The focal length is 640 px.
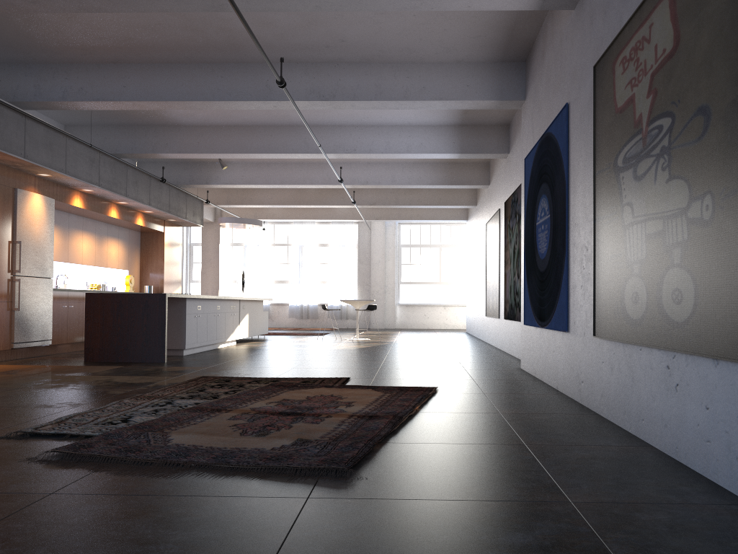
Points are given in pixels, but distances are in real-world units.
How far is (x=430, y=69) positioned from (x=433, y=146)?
2903 millimetres

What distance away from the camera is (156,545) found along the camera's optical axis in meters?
2.15

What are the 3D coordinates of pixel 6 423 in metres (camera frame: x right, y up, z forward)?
(-2.64, -0.89, 4.32)

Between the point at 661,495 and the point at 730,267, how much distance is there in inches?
41.1

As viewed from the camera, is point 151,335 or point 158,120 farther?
point 158,120

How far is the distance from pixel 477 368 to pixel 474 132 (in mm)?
4680

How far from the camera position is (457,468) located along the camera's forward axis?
10.5 ft

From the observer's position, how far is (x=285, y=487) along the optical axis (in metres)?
2.85

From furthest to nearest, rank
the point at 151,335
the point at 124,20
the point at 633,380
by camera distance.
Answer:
the point at 151,335 > the point at 124,20 > the point at 633,380

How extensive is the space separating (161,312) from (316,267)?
13.8m

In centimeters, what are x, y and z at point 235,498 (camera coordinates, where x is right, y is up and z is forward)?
(-68, -87, 269)

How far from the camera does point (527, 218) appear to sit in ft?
26.1

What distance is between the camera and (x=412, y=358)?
9.92 meters

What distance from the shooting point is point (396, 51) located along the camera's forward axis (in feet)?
26.0

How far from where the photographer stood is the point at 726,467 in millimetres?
2876

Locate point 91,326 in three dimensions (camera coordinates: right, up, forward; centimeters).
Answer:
(-424, -49, 890)

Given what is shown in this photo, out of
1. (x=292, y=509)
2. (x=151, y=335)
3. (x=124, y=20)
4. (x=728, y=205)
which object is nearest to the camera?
(x=292, y=509)

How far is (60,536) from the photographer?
2.23 meters

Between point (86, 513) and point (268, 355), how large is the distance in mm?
7716

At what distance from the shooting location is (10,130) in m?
8.18

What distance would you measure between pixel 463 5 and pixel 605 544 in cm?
484

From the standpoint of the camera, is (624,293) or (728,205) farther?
(624,293)

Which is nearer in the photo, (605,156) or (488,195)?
(605,156)
